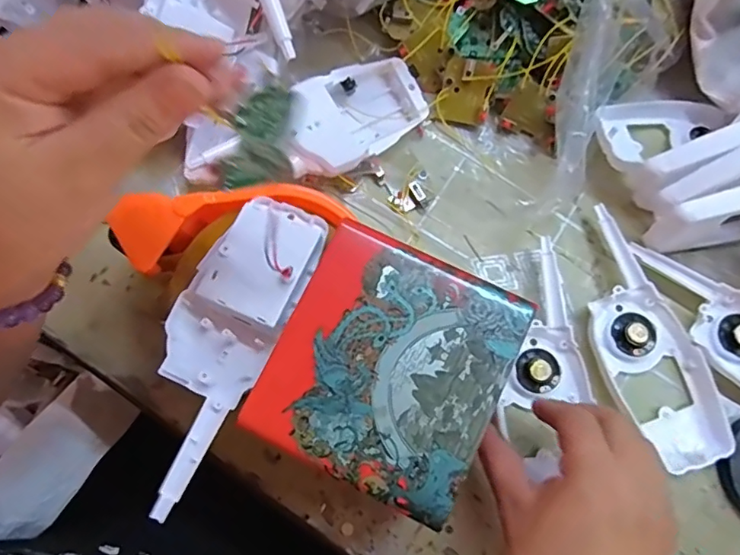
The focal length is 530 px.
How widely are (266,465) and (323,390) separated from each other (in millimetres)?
108

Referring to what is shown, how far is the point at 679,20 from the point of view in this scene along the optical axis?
37.4cm

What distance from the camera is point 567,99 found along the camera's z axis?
33.3 centimetres

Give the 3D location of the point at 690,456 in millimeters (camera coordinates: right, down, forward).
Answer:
(192, 108, 334)

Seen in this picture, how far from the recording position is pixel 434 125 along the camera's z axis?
0.389m

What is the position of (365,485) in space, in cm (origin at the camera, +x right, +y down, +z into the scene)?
(-0.3, 9.6, 24.2)

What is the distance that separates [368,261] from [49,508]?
1.019ft

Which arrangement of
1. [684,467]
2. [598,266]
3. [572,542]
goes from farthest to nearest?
[598,266], [684,467], [572,542]

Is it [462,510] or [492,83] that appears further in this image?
[492,83]

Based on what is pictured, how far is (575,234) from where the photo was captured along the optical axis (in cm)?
37.8

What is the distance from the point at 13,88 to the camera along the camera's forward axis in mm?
157

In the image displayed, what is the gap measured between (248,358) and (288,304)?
40 millimetres

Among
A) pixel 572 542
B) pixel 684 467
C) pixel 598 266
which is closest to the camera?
pixel 572 542

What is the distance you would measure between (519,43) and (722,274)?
0.686 ft

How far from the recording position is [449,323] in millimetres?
261

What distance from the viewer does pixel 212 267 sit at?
0.271m

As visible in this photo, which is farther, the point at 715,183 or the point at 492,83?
the point at 492,83

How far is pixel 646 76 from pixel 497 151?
0.109m

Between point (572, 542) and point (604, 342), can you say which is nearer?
point (572, 542)

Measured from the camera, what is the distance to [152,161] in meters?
0.355

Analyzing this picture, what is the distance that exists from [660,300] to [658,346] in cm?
3.0

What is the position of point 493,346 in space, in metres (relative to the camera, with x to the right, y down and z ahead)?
(0.059, 0.034, 0.259)

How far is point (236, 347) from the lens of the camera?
280 mm
